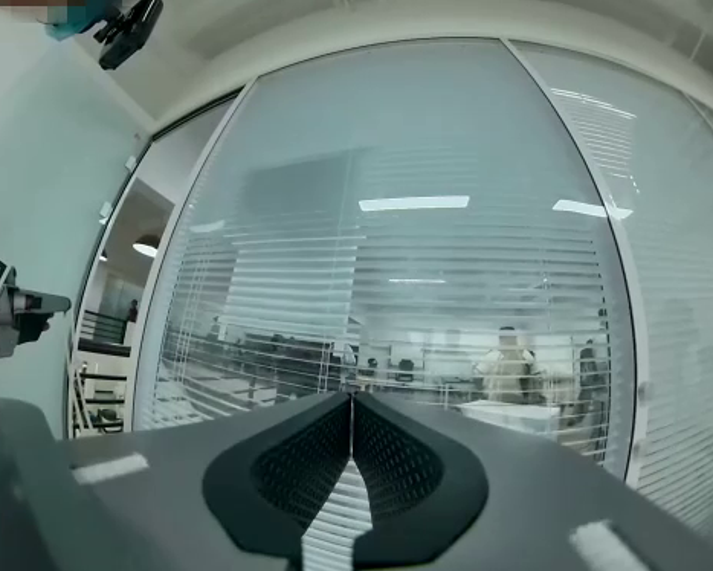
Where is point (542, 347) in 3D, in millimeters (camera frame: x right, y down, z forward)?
(289, 97, 294)

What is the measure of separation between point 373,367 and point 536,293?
294mm

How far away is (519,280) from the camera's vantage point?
1.091 feet

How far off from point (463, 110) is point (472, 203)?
29.6 cm

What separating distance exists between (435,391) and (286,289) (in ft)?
1.07

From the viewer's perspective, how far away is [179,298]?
20.39 inches

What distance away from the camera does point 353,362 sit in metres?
0.37

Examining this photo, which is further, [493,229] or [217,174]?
[217,174]

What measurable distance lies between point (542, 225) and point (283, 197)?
0.55m

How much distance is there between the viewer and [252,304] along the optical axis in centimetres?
45.8

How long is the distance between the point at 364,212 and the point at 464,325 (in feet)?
0.92

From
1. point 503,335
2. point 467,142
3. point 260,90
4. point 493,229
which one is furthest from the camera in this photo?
point 260,90

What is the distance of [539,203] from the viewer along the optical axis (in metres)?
0.35

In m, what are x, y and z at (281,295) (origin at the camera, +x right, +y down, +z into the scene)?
(-0.149, 0.020, 0.446)

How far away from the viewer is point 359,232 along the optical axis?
0.44m

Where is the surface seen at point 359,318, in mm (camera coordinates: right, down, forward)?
(5, 56, 392)

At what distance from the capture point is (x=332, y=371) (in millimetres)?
377

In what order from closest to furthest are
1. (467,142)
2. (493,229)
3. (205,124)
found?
(493,229), (467,142), (205,124)

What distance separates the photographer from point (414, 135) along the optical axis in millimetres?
474

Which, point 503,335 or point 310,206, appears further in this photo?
point 310,206

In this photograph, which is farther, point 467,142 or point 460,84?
point 460,84

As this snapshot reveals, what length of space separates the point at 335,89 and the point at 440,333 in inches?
30.61

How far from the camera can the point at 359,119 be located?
53.2cm
